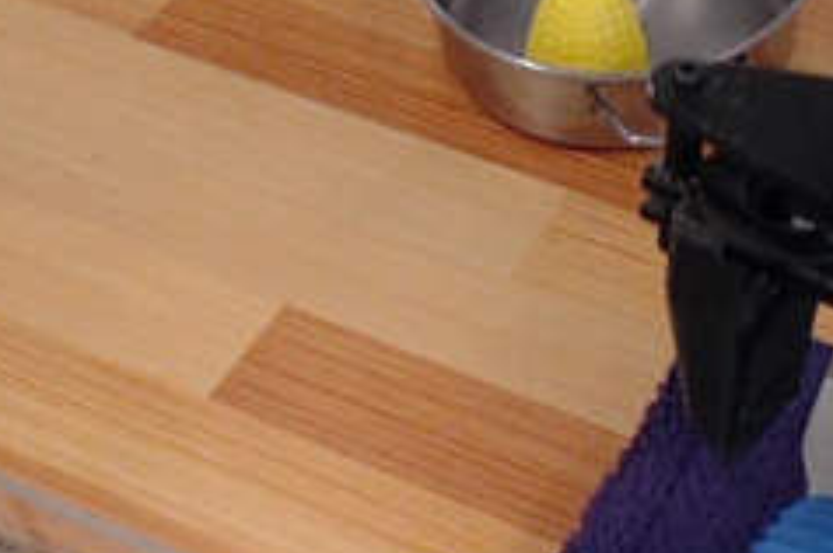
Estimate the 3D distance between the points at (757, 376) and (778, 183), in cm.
3.6
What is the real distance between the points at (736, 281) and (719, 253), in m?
0.005
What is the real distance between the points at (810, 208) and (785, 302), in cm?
2.1
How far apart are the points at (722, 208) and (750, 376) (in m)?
0.03
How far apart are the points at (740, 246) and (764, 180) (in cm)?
1.1
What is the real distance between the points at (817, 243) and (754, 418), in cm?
4.2
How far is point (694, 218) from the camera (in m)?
0.33
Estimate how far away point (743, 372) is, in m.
0.35
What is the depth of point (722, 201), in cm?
33.5
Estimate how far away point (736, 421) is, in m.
0.35
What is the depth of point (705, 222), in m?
0.33
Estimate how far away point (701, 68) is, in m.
0.34
